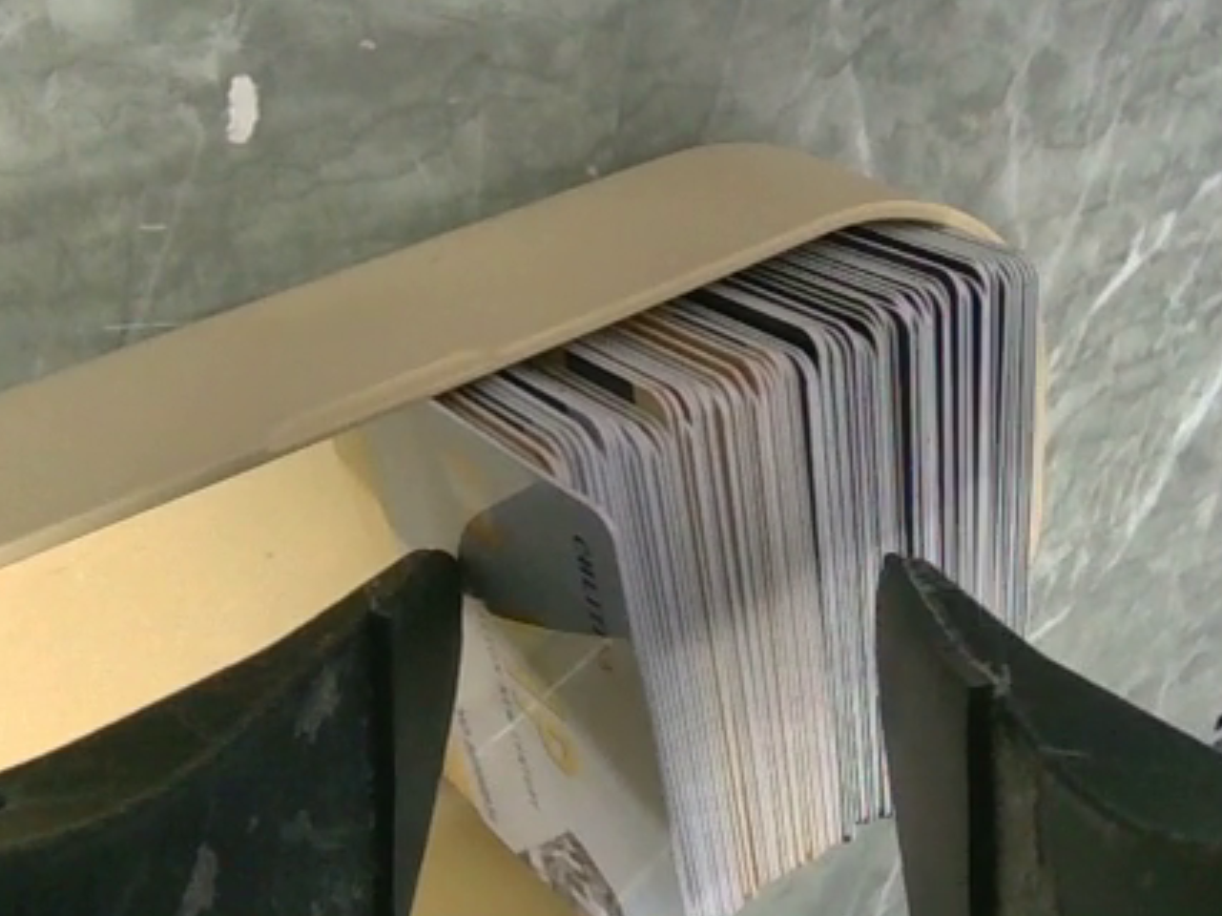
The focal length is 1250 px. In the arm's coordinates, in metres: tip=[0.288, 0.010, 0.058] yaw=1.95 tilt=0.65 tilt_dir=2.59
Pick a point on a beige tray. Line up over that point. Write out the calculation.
Beige tray: pixel (158, 490)
Spot straight below the gripper: (667, 582)
Error right in the picture ≈ -0.051 m
Error up in the picture ≈ 0.025 m
Picture right, in the arm's axes = (cos(yaw), sin(yaw)) = (cos(1.95), sin(1.95)) = (-0.370, 0.929)
Picture up, in the arm's axes = (-sin(yaw), cos(yaw)) = (-0.929, -0.370)
Move = error right × picture right + error up × picture up = -0.051 × (-0.370, 0.929) + 0.025 × (-0.929, -0.370) = (-0.004, -0.057) m
Goal = tip + move = (0.288, 0.010) + (-0.004, -0.057) = (0.284, -0.047) m
Distance to move = √((-0.004)² + (-0.057)²) = 0.057 m
Lined up before the move (within 0.02 m)? 0.057 ≥ 0.02, so no
